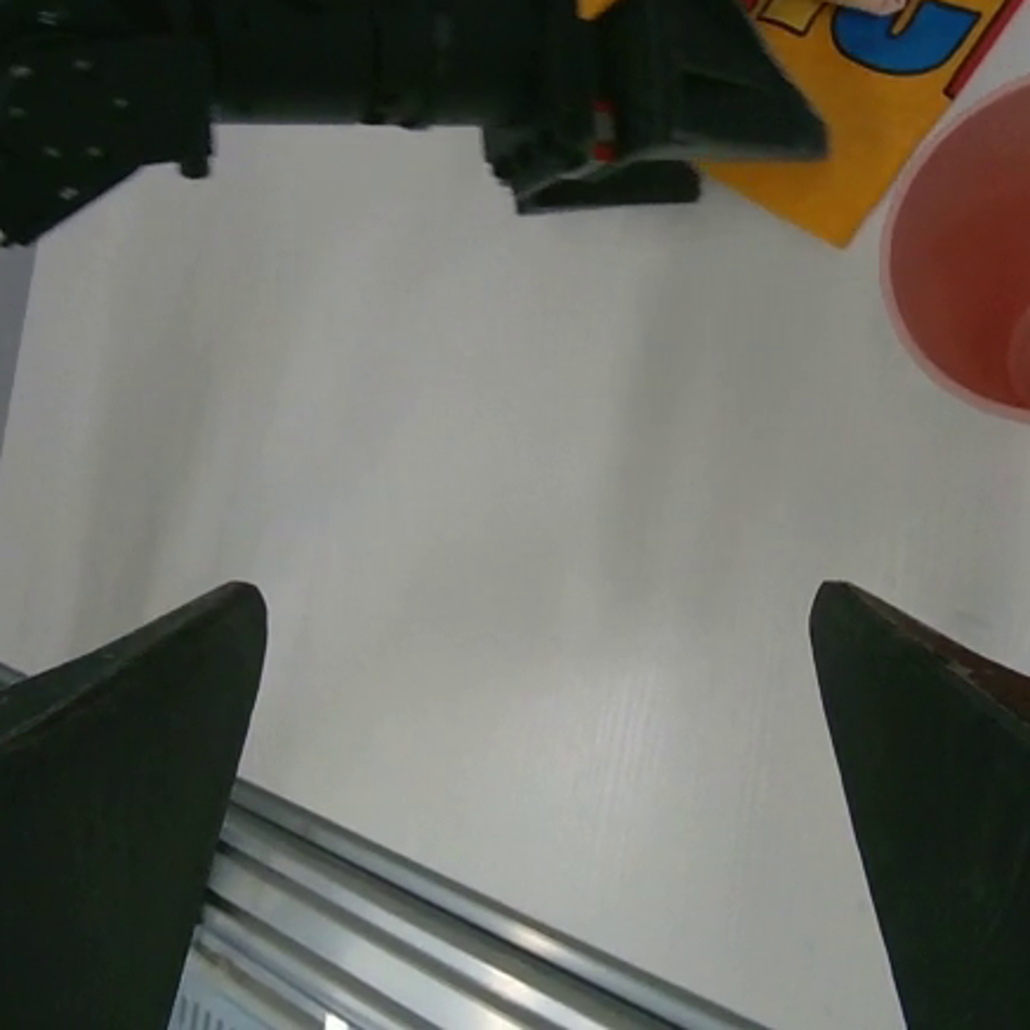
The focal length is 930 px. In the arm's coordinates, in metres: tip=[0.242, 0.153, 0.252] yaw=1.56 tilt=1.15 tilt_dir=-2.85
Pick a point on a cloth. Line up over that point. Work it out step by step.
Cloth: pixel (880, 76)
Going straight down, the gripper lands at: (889, 624)
Error right in the picture ≈ 0.014 m
Error up in the picture ≈ 0.217 m
Picture right, in the arm's axes = (cos(yaw), sin(yaw)) = (cos(1.56), sin(1.56)) = (0.011, 1.000)
Picture up, in the arm's axes = (-sin(yaw), cos(yaw)) = (-1.000, 0.011)
Move = error right × picture right + error up × picture up = 0.014 × (0.011, 1.000) + 0.217 × (-1.000, 0.011) = (-0.217, 0.016) m
Target = tip + move = (0.242, 0.153) + (-0.217, 0.016) = (0.025, 0.169) m
Length of the move = √((-0.217)² + 0.016²) = 0.218 m
Lined up before moving (within 0.02 m)? 0.218 ≥ 0.02, so no
